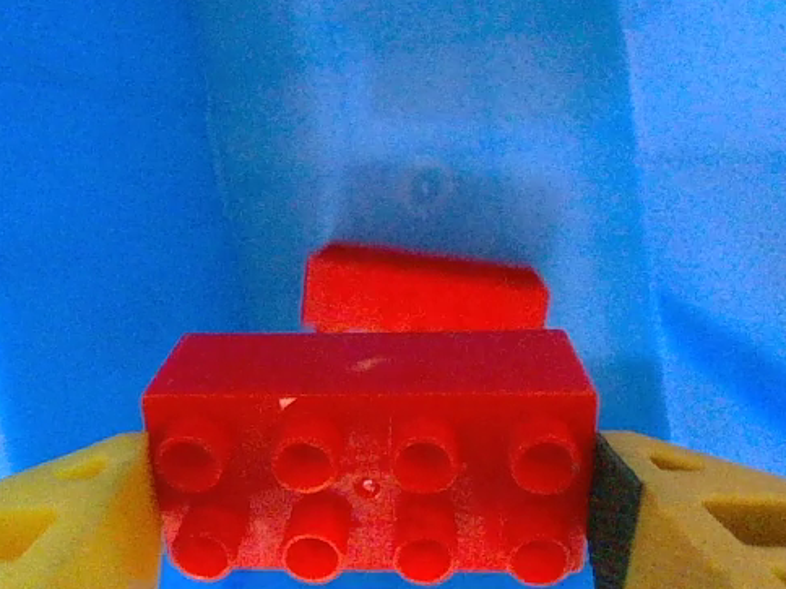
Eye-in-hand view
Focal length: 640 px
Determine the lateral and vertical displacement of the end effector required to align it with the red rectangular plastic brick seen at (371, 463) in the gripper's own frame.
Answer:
0.1 centimetres left / 0.5 centimetres up.
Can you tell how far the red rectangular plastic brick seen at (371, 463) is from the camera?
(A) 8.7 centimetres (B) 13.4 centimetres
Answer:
A
